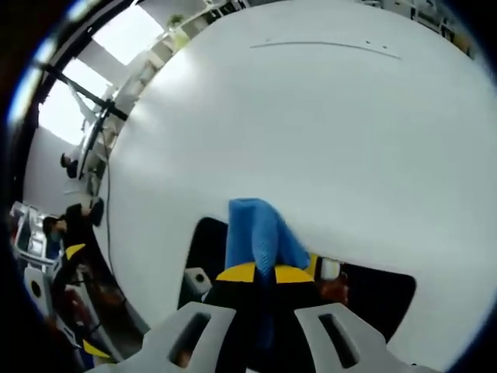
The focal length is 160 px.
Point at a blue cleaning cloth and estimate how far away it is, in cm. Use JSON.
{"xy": [261, 238], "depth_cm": 11.2}
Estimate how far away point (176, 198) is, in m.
0.198
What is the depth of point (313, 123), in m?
0.156
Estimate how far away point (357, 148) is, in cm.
13.3
